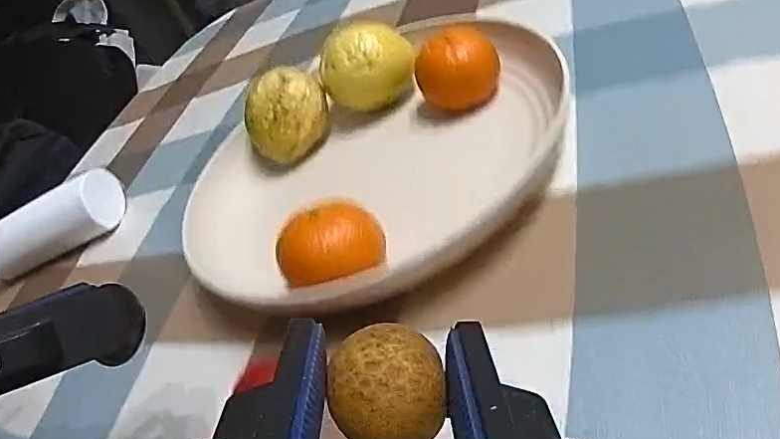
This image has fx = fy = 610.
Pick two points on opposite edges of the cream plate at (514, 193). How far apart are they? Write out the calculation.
Real size: about 19.3 cm
Edge pixels: (196, 281), (568, 72)
Size in the image = sqrt((568 - 196)^2 + (281 - 72)^2) = 427 px
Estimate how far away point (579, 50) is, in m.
0.320
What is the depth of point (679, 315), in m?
0.180
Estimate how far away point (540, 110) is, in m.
0.283
